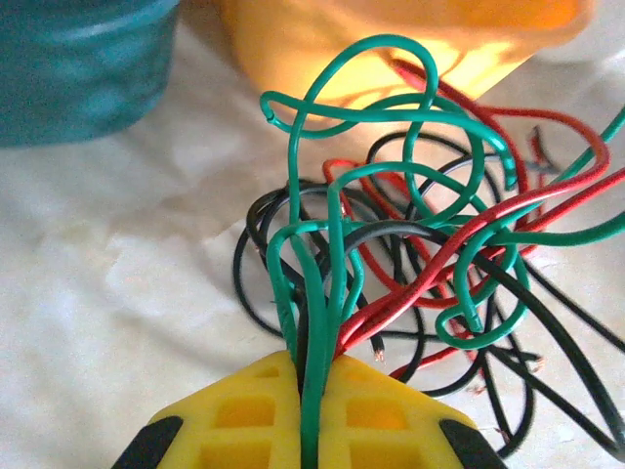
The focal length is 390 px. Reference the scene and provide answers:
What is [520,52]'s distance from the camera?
0.495 ft

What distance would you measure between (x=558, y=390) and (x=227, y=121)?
7.50 inches

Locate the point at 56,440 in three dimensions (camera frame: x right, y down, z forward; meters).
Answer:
(-0.075, 0.061, 0.114)

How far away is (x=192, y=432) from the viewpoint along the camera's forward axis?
60 mm

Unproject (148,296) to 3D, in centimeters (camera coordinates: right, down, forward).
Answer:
(-5.5, 2.1, 13.5)

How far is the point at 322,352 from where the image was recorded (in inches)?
2.65

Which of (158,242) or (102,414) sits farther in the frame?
(158,242)

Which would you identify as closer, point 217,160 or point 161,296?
point 161,296

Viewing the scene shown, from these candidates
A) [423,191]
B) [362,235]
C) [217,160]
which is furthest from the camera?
[423,191]

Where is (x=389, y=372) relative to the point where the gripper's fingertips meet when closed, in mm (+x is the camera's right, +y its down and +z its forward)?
(32, 19, 57)

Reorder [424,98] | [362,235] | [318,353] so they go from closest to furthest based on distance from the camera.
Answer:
[318,353], [362,235], [424,98]

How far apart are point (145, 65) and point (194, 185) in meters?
0.046

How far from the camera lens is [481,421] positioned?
0.156 metres

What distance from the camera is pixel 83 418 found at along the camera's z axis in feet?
0.385

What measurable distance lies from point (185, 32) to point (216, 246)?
0.105 metres

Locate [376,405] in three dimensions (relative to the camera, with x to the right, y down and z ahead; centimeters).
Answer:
(1.3, 3.1, 7.1)

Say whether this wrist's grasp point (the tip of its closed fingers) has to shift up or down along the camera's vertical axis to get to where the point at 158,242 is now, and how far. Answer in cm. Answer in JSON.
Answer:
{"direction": "up", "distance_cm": 3.2}

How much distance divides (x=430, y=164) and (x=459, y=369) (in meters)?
0.098

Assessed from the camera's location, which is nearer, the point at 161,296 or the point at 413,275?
the point at 161,296

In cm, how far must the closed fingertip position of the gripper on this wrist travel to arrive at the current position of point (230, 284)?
6.1

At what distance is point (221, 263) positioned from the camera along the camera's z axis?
0.146 meters

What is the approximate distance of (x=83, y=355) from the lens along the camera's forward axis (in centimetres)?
12.3

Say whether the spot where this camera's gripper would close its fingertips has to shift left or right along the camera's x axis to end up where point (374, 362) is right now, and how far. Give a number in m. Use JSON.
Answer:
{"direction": "right", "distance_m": 0.026}

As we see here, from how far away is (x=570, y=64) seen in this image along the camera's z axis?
0.264 m

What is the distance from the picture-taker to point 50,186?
137 millimetres

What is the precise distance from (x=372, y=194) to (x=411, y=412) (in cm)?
11.2

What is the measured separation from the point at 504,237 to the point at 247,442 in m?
0.093
